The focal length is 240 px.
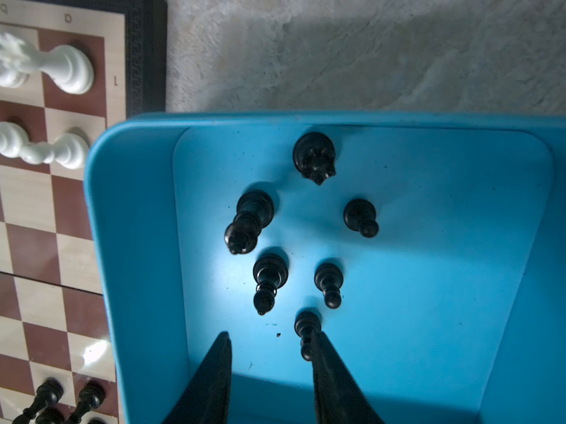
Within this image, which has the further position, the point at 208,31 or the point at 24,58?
the point at 208,31

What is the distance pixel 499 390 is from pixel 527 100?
0.465ft

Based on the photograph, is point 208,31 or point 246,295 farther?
point 246,295

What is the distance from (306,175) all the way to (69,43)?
0.391ft

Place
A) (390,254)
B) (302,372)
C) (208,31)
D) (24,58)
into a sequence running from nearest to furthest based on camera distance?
(24,58) < (208,31) < (390,254) < (302,372)

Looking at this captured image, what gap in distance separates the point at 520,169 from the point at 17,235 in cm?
26.0

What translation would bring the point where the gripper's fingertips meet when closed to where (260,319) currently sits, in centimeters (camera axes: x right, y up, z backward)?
(-0.8, -1.3, -5.2)

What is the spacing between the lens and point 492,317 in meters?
0.136

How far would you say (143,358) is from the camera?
0.105m

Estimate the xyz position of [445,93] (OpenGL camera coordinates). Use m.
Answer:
(0.072, 0.050, -0.111)

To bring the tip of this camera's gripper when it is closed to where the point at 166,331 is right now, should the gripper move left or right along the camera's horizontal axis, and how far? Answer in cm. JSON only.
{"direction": "left", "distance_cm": 5.6}

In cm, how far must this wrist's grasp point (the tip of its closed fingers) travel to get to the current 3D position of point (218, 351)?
2.6

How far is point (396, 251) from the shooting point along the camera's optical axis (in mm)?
130

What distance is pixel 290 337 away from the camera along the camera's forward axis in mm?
149

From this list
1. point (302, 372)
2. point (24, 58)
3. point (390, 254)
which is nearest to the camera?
point (24, 58)

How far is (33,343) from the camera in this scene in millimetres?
147

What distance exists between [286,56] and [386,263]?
110mm

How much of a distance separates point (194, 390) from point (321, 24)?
135mm

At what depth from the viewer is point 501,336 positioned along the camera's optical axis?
0.139m

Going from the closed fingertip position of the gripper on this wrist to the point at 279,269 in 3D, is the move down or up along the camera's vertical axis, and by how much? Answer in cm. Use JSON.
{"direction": "up", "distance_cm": 2.1}

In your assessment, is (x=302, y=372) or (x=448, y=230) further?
(x=302, y=372)

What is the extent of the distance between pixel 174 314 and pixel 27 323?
100mm

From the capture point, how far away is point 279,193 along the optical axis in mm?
125

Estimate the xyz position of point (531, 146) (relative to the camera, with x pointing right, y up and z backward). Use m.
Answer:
(0.110, 0.027, -0.113)

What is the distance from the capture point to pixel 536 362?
0.392 ft

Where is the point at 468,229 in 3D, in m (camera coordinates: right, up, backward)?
(0.091, -0.008, -0.124)

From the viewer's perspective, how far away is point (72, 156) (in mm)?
106
